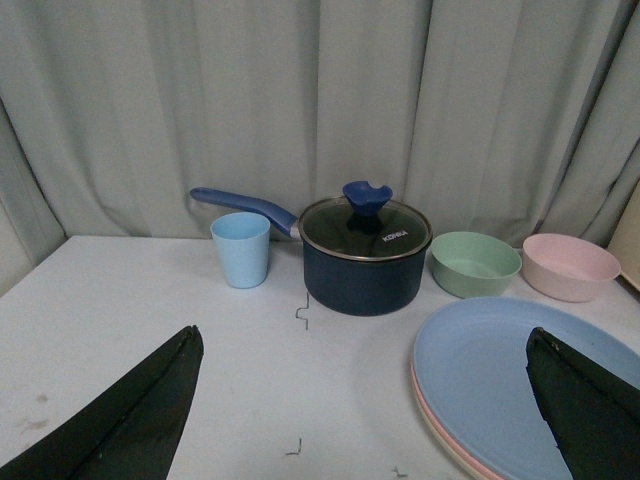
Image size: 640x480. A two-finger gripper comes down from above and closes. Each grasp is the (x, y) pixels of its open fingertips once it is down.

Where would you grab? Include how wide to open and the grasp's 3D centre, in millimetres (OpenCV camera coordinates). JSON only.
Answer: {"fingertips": [[586, 277], [621, 283]], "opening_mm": 43, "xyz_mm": [395, 48, 550]}

